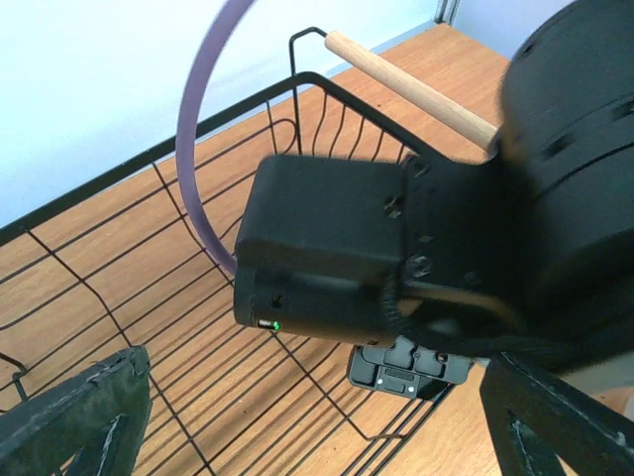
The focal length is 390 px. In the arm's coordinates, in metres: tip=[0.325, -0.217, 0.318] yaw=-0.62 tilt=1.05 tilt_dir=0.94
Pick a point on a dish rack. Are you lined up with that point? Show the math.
Dish rack: pixel (109, 272)
Where the gripper would land, going straight down: (313, 462)
Gap right in the image ≈ -0.242 m
Gap up in the image ≈ 0.190 m
Image right, in the arm's axes = (cos(yaw), sin(yaw)) = (cos(-0.62), sin(-0.62)) = (0.814, -0.581)
Image up, in the arm's axes = (-sin(yaw), cos(yaw)) = (0.581, 0.814)
Move = gap right × image right + gap up × image up = -0.242 × (0.814, -0.581) + 0.190 × (0.581, 0.814) = (-0.087, 0.295) m
Target = tip + move = (0.325, -0.217) + (-0.087, 0.295) = (0.238, 0.078) m
Length of the move = √((-0.087)² + 0.295²) = 0.308 m
Lined up (within 0.02 m)? 0.308 ≥ 0.02, so no
